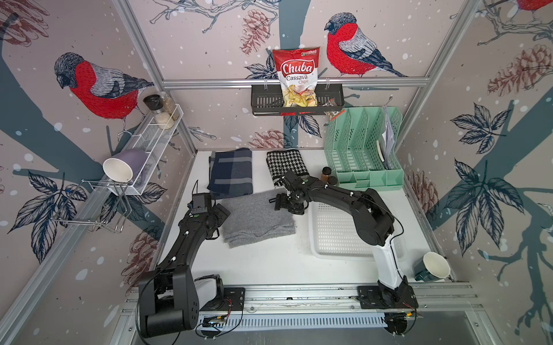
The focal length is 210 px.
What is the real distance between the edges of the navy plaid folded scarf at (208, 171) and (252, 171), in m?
0.23
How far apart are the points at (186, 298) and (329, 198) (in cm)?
42.9
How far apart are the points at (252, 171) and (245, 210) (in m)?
0.25
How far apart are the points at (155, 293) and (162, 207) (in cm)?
62.9
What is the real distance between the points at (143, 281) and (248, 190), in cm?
64.9
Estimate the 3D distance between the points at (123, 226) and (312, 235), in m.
0.63
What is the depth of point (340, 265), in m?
0.82
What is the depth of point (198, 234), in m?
0.57
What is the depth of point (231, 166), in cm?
113.6
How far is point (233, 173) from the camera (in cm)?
110.0
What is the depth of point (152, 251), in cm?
89.8
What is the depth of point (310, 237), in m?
0.79
